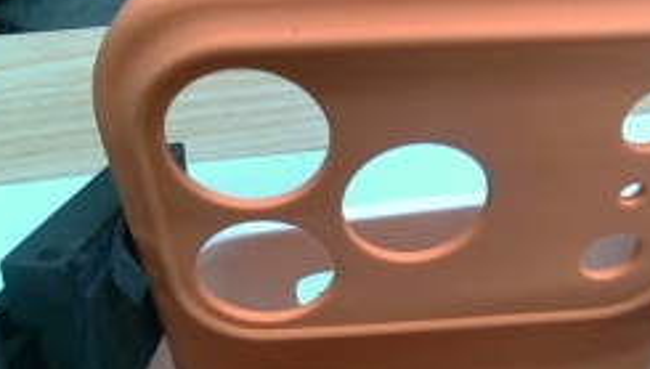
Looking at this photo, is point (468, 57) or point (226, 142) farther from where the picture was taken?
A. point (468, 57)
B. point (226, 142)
B
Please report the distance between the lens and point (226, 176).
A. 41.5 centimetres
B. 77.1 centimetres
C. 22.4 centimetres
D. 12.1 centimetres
C
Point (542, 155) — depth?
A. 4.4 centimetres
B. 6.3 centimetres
B
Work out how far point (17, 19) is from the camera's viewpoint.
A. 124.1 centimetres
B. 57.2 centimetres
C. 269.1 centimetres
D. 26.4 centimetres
A
